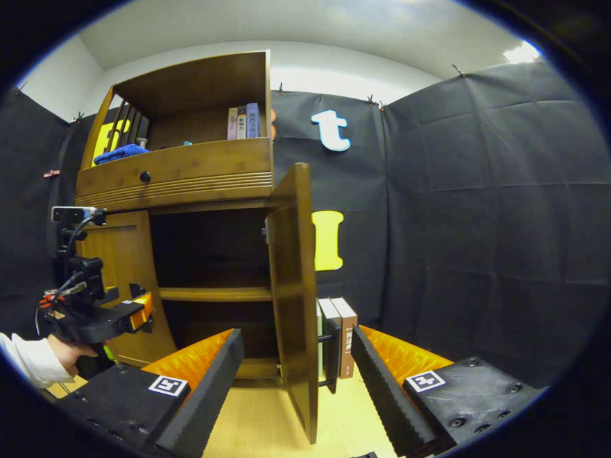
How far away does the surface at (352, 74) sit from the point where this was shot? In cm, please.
119.6 centimeters.
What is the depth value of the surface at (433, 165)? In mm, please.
Its depth is about 889 millimeters.
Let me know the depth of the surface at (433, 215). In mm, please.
Roughly 905 millimeters from the viewpoint.
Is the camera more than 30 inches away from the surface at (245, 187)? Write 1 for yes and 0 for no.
0
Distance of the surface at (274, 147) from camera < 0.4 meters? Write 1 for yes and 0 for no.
0
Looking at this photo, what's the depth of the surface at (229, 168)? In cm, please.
43.3 centimeters or so.
